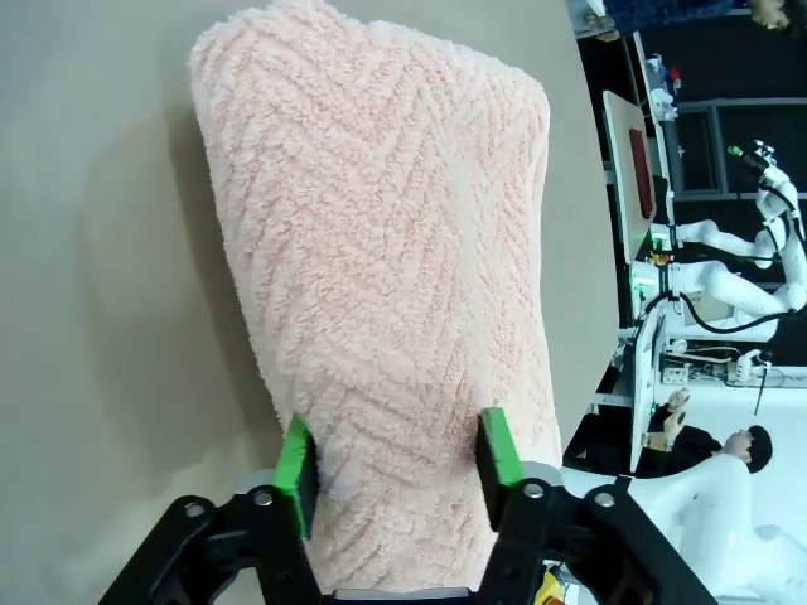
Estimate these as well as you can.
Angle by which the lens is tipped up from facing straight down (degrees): 53
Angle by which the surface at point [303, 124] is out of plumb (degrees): 61
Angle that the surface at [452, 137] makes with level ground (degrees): 5
